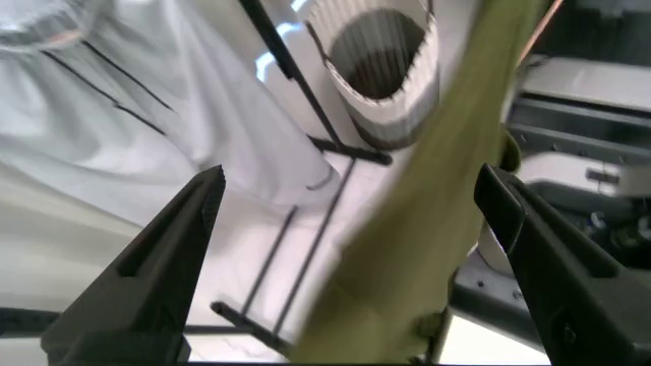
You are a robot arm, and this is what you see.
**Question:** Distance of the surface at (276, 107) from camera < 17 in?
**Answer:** nope

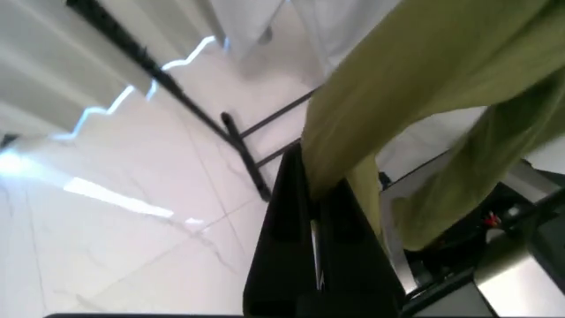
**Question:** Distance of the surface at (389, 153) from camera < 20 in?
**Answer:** nope

